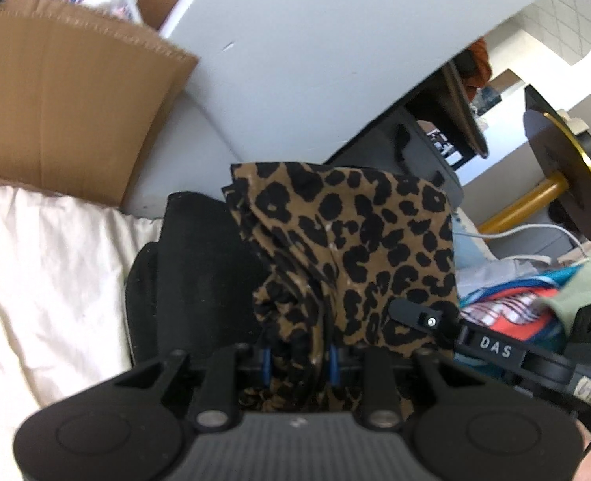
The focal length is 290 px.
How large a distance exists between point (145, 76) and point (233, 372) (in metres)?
0.240

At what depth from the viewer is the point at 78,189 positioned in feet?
0.831

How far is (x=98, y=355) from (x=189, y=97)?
0.829 ft

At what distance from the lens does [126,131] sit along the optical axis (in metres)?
0.230

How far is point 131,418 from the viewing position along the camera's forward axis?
0.050m

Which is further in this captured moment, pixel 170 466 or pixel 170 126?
pixel 170 126

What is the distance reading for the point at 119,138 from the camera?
0.231 m

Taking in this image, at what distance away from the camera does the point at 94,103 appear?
18.9 centimetres

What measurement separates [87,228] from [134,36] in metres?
0.178

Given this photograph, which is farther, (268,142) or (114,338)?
(268,142)

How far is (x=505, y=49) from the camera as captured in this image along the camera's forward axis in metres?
1.810

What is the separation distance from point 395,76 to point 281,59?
151 millimetres

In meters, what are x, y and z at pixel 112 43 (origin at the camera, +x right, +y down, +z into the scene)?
(-0.142, -0.156, 0.155)

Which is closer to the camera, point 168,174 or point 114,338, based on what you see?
point 114,338

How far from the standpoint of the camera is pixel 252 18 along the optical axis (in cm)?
21.3

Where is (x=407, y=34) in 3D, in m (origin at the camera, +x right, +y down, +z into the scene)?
(0.127, -0.242, 0.259)

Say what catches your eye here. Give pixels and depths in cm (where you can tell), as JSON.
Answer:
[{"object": "cardboard box", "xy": [68, 99]}, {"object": "cream sheet", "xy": [53, 262], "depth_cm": 19.0}, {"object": "black cloth", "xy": [190, 269], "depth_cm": 25.6}]

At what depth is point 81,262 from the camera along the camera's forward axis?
209mm
